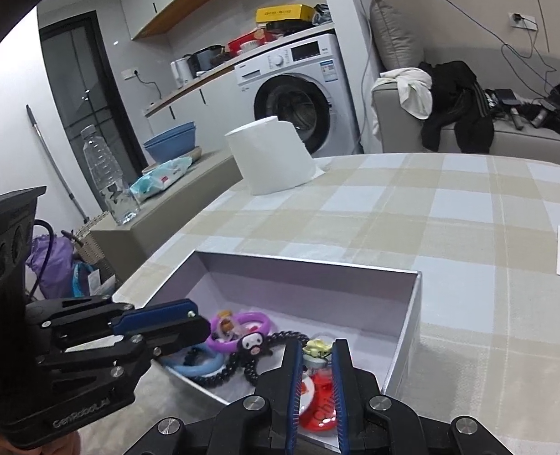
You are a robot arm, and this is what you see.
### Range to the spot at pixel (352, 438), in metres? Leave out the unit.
0.057

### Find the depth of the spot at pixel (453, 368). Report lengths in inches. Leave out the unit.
5.2

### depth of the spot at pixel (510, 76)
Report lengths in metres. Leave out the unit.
0.936

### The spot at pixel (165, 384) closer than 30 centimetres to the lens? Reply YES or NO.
YES

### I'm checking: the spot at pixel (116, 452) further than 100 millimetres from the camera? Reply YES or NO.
YES

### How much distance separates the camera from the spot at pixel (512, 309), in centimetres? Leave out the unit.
14.7

